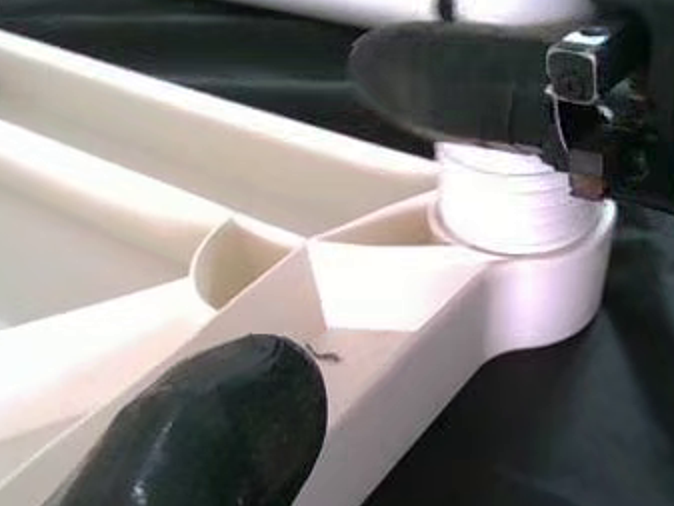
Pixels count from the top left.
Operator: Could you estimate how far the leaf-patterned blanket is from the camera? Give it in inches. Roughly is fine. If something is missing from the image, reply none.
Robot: none
Operator: Find a corner socket. Give the pixel, then the depth in inches. If something is missing from the image, reply none.
Robot: (527, 245), 9 inches
Operator: What's the camera depth reading for the surface at (65, 189)? Give it in inches. Roughly is fine.
Robot: 12
Operator: Compute the depth of the surface at (639, 271) in camera coordinates. Give it in inches. Roughly is fine.
Robot: 10
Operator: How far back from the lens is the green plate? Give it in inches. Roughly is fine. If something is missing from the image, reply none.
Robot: none
